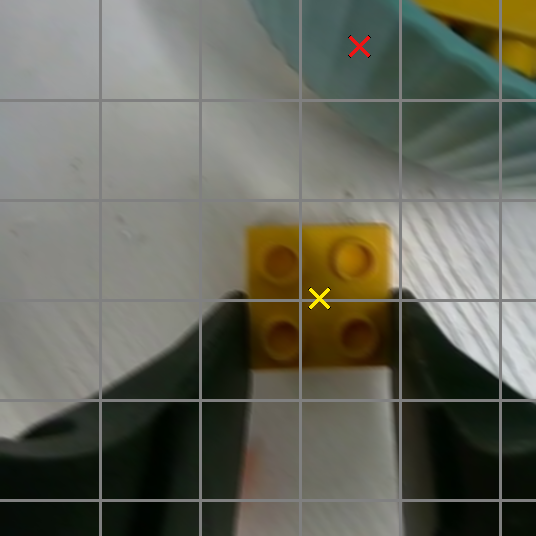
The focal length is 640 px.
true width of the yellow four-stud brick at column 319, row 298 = 0.030 m
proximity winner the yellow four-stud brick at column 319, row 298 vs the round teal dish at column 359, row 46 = the round teal dish
